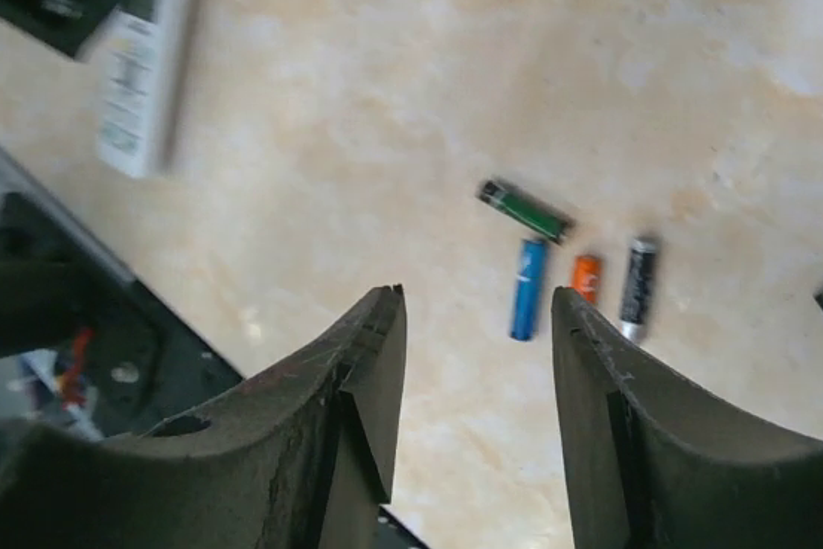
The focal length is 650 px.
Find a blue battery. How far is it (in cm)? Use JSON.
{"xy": [532, 249], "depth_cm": 26.7}
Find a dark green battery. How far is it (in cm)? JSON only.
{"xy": [502, 197], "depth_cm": 27.1}
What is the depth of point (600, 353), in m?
0.100
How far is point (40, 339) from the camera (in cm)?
40.7
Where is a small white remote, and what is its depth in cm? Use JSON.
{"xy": [151, 20], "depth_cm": 35.5}
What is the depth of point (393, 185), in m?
0.309
